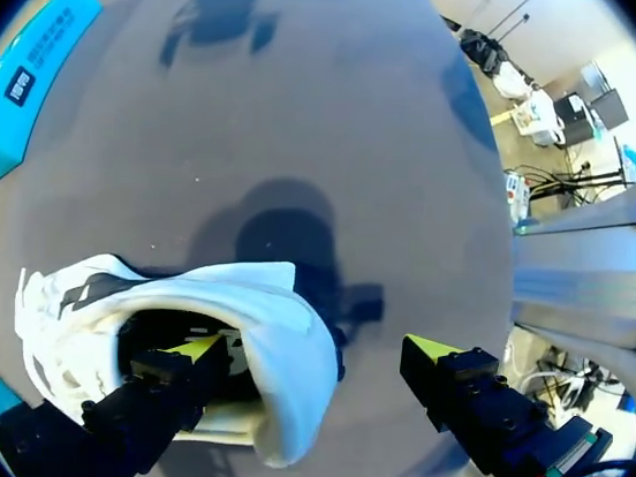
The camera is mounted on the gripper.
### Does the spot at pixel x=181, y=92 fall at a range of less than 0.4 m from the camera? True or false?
True

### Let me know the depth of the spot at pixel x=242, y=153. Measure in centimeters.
17.5 cm

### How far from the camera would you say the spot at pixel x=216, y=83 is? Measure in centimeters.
17.6 cm

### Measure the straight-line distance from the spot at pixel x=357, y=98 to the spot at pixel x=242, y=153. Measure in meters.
0.114 m

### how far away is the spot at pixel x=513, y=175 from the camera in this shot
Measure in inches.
28.0 in

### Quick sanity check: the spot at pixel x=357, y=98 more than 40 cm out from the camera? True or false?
False

